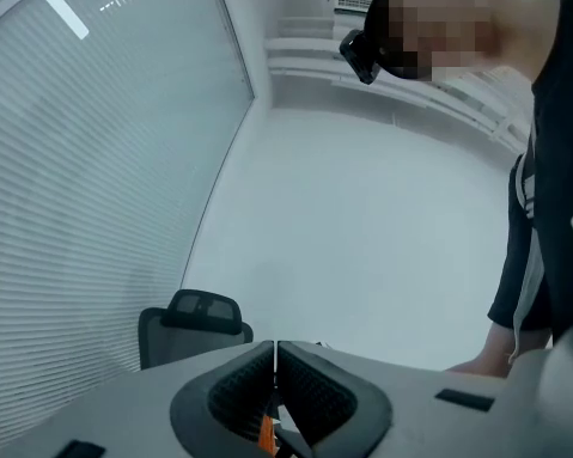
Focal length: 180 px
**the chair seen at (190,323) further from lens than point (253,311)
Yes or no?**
no

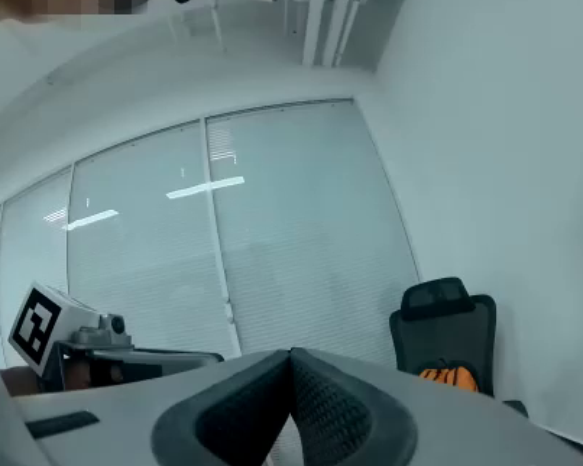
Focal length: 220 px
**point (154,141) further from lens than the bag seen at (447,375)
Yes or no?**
yes

